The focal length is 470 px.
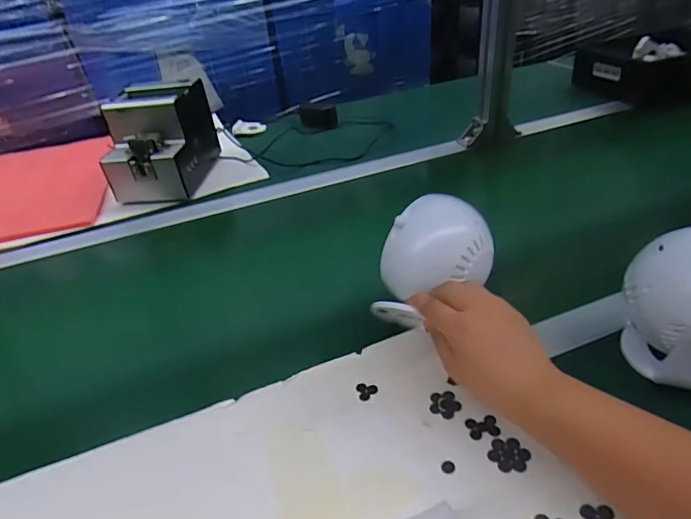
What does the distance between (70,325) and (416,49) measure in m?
1.109

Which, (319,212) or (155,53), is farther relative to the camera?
(319,212)

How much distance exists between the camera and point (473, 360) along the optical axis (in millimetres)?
358

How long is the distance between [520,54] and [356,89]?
1.789 ft

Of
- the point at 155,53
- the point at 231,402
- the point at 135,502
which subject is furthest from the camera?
the point at 155,53

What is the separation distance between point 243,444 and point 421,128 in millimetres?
711

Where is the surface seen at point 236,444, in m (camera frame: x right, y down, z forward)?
(-0.089, 0.151, 0.385)

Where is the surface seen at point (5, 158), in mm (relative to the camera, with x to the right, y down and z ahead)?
(-676, -200, 937)

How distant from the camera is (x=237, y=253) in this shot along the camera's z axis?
4.133 feet

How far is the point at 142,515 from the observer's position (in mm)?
348

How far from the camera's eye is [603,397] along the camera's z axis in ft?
1.048

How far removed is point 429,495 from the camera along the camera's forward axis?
339 mm

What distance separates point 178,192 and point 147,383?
70.2 cm

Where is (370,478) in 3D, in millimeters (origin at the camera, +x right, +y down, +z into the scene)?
(19, 164, 354)

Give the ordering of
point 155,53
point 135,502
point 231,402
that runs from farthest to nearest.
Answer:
point 155,53 > point 231,402 > point 135,502

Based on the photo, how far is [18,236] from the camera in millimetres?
725

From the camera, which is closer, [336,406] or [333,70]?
[336,406]

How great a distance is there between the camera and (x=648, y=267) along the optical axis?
1.239 ft

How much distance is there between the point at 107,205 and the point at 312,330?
2.200ft

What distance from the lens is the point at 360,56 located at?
47.03 inches

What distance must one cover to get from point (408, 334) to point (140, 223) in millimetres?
507

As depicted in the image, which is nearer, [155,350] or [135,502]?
[135,502]

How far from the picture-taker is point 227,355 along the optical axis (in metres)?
1.301
